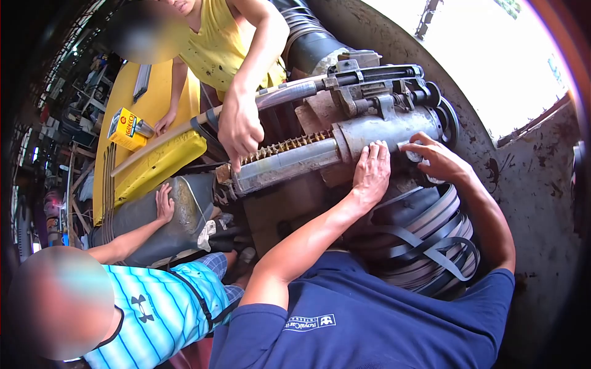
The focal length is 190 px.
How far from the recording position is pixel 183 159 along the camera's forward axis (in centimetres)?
80.9

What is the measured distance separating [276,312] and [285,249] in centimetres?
11.1

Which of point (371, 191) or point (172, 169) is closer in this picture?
point (371, 191)

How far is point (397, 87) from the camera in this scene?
0.52 metres

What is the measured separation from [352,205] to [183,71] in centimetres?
96.7

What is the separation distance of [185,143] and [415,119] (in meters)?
0.89

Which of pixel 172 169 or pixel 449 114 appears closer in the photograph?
pixel 449 114

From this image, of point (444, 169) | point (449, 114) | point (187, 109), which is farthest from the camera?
point (187, 109)

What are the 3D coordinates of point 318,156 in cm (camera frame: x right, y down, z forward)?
(4.6, -7.6, 43.1)

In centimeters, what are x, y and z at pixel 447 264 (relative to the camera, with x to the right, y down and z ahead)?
(46.9, 23.7, 42.3)

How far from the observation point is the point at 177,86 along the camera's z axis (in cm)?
70.2

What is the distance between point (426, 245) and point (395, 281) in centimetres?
16.4

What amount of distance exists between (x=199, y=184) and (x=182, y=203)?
0.21 metres

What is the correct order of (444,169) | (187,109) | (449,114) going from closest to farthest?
(444,169)
(449,114)
(187,109)

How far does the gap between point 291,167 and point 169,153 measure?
68.3 centimetres

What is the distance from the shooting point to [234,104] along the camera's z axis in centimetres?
31.2

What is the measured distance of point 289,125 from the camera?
0.99 metres

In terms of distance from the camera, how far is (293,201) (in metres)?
1.35

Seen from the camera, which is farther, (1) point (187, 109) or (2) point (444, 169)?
(1) point (187, 109)

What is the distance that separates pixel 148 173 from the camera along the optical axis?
75.8 cm

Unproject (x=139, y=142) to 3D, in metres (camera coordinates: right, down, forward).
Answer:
(-0.861, -0.256, 0.733)

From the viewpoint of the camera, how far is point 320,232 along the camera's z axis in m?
0.32

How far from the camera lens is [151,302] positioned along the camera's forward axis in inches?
12.91
